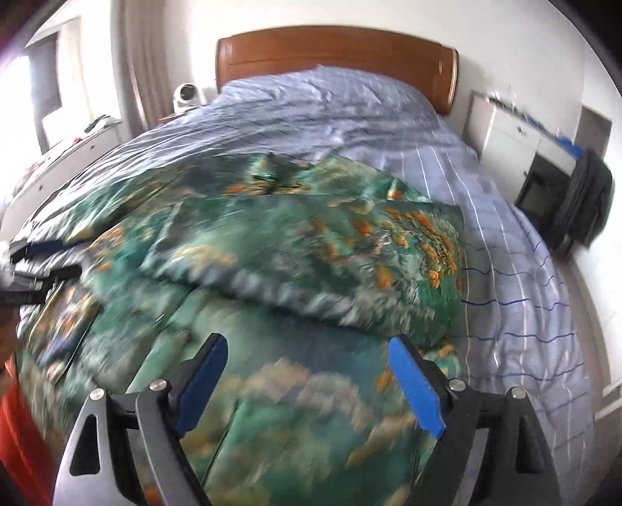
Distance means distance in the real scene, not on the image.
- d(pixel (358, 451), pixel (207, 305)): 180 millimeters
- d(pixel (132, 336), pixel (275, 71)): 1870 millimeters
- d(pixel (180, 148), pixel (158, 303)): 599 millimeters
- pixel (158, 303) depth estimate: 214 millimeters
